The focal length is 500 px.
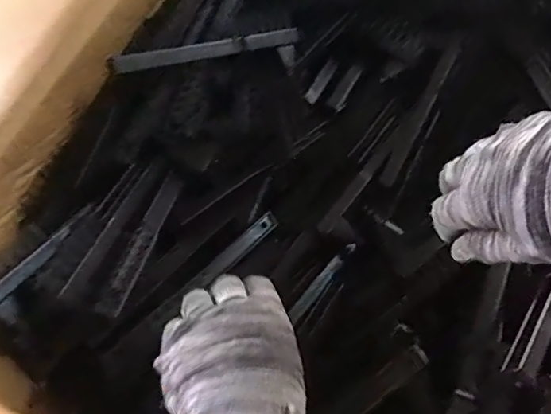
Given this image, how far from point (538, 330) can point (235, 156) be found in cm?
27.2

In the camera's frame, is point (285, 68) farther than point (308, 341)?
Yes

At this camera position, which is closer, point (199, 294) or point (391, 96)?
point (199, 294)

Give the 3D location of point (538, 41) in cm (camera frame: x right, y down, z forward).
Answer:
(23.6, -14.8, 44.7)

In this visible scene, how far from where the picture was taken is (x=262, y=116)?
46.1cm

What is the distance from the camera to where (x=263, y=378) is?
0.841 feet

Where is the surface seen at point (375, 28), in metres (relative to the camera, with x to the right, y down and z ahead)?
(0.096, -0.172, 0.482)

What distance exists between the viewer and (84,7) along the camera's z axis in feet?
1.21

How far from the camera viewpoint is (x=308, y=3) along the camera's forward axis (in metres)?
0.48

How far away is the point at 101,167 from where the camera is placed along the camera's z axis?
0.43 m

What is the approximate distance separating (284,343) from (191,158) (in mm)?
219

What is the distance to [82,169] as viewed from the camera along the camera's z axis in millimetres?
425

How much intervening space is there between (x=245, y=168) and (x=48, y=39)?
183mm

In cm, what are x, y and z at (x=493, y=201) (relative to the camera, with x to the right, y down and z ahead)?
(11.4, -0.3, 26.1)

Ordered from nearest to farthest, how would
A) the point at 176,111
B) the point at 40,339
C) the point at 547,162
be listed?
the point at 547,162
the point at 40,339
the point at 176,111

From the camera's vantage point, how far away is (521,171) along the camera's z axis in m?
0.25

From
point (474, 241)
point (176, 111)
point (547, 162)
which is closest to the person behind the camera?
point (547, 162)

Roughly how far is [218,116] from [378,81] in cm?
16.1

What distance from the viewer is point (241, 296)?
304mm

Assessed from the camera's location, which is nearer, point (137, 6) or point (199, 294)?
point (199, 294)

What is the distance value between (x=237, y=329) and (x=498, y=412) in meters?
0.20

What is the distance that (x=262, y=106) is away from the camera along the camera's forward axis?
461mm

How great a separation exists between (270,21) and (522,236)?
0.32 m
